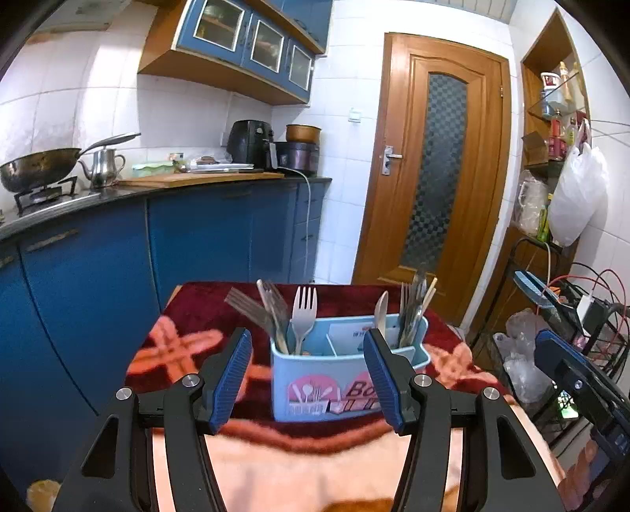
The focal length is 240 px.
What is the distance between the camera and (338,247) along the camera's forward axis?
5.560 feet

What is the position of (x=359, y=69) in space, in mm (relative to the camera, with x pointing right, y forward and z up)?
(328, 1174, 1313)

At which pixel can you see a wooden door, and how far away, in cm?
(437,169), 119.9 cm

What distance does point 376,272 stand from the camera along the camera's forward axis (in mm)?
1548

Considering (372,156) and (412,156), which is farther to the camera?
(372,156)

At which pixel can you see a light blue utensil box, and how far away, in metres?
[315,390], 0.223 metres

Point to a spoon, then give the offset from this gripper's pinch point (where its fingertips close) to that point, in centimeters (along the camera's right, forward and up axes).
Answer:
[381,311], offset (8.1, 13.4, -1.3)

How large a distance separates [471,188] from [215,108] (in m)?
1.560

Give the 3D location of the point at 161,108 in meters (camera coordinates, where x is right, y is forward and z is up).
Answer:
(-0.704, 0.804, 0.765)

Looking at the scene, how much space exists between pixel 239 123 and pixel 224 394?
130.3 cm

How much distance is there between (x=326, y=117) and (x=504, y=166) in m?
1.200

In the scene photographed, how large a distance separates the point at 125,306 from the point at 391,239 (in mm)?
1390

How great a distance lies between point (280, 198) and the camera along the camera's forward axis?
1.128 m

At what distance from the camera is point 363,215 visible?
1.540 metres

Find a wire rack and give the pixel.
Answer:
[608, 345]

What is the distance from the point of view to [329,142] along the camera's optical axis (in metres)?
1.460

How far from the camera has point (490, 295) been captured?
116.0cm

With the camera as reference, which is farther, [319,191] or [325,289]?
[319,191]

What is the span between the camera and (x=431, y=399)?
6.3 cm

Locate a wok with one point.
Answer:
(39, 167)

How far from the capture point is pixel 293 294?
1.662 feet

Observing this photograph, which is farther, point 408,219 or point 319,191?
point 319,191
